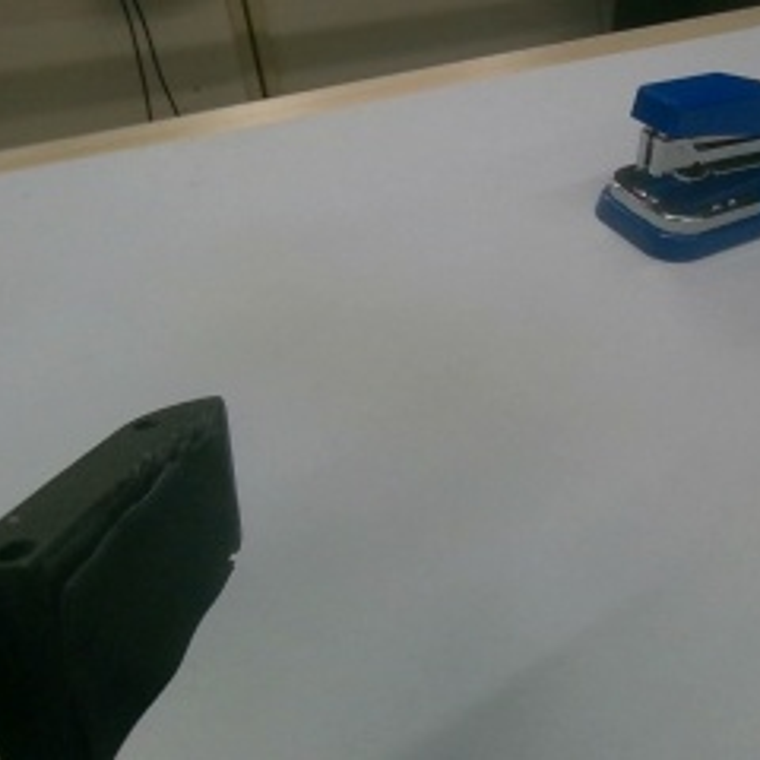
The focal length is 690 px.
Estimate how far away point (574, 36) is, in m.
1.71
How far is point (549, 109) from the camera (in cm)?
39.0
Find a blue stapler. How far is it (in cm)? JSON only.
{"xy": [755, 156], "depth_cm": 28.4}
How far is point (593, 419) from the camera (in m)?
0.21
